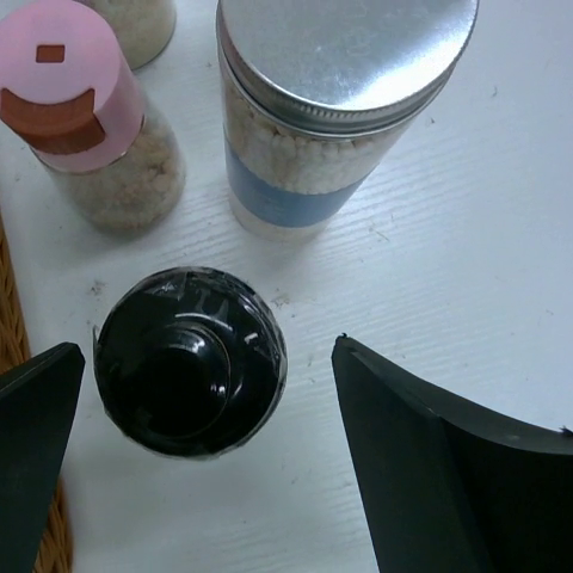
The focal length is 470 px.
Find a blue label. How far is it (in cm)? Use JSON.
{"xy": [279, 208], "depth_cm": 17.7}
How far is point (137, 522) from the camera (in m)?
0.237
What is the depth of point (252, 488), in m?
0.236
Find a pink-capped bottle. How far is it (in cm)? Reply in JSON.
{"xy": [61, 86], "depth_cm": 14.7}
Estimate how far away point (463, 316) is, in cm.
24.0
